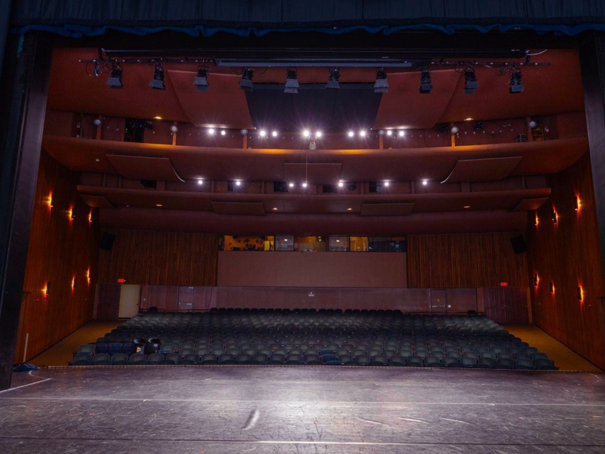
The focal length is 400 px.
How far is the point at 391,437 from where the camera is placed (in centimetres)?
266

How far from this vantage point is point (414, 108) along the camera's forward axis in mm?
9691

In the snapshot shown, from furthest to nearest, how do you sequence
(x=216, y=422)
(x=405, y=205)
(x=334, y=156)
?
1. (x=405, y=205)
2. (x=334, y=156)
3. (x=216, y=422)

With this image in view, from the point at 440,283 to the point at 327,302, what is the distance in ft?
16.0

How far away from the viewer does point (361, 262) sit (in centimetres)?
1733

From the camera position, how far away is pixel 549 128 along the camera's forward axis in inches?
413

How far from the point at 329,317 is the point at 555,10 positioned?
471 inches

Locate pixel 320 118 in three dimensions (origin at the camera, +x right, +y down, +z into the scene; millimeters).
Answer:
(445, -2564, 9436)

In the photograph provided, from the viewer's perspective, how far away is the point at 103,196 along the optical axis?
543 inches

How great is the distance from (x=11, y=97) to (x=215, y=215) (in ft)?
35.6

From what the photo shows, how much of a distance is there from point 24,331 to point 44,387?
7.23m

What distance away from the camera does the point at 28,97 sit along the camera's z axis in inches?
185

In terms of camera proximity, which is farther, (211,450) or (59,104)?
(59,104)

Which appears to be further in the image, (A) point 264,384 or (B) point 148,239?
(B) point 148,239

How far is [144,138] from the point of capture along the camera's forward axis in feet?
37.4

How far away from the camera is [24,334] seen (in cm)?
1009

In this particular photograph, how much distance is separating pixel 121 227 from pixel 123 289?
8.54 ft

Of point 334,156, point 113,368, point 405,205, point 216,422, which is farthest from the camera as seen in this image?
point 405,205

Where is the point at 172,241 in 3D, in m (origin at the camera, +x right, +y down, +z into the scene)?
(-5.51, 0.64, 17.15)

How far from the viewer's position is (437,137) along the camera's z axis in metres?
11.5

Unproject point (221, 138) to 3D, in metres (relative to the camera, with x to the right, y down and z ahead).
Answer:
(-2.30, -2.53, 11.41)

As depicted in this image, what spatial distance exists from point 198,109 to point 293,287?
9.63 m
